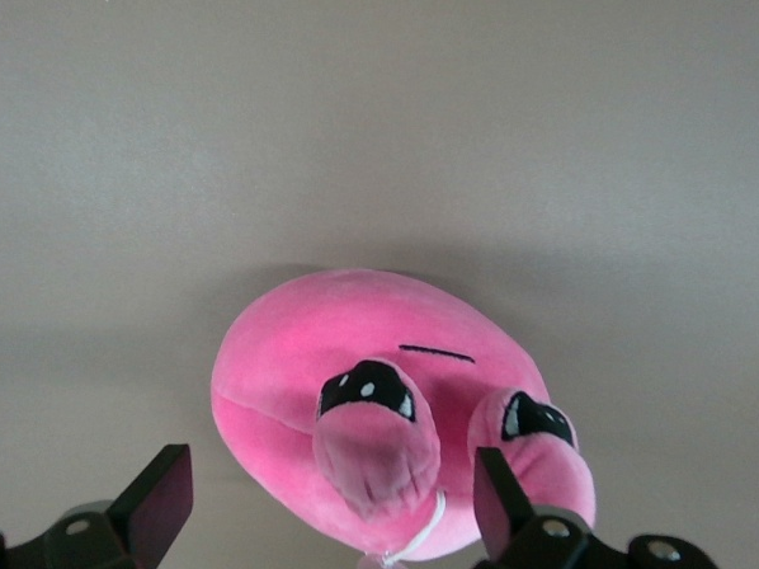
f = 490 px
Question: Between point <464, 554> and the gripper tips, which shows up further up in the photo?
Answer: The gripper tips

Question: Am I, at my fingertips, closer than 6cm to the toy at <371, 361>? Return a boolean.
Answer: True

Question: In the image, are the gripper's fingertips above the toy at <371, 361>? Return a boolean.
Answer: False

